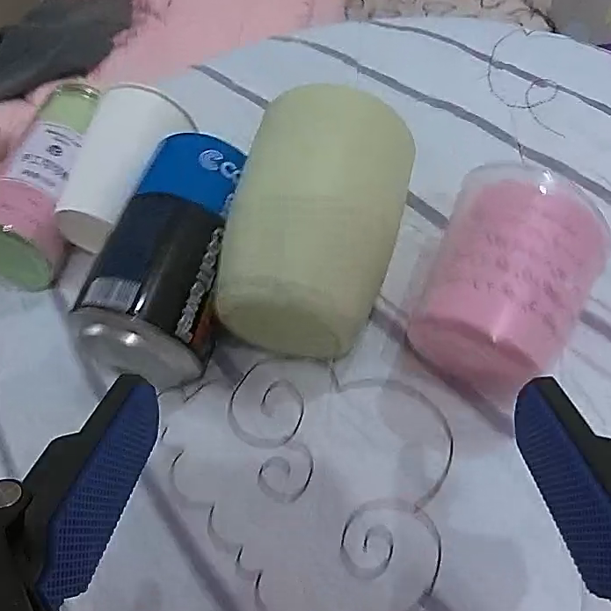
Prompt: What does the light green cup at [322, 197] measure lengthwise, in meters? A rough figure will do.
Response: Around 0.12 m long.

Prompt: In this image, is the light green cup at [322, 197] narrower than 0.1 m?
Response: yes

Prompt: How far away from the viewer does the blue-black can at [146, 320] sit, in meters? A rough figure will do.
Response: Its depth is about 0.20 m.

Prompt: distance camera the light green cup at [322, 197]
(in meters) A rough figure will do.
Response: 0.21 m, roughly.

